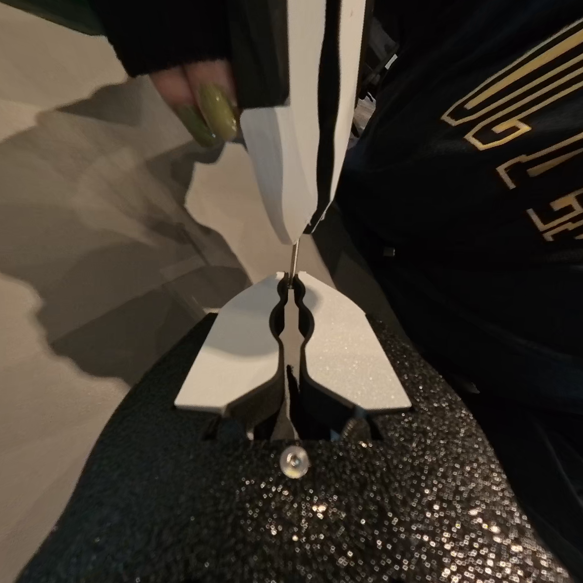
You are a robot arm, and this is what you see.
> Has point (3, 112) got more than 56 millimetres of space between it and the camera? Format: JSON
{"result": true}
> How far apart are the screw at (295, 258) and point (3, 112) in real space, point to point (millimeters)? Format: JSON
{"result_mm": 171}
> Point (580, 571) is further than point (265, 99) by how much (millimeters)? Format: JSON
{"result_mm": 39}
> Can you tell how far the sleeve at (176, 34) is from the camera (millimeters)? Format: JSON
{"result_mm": 62}
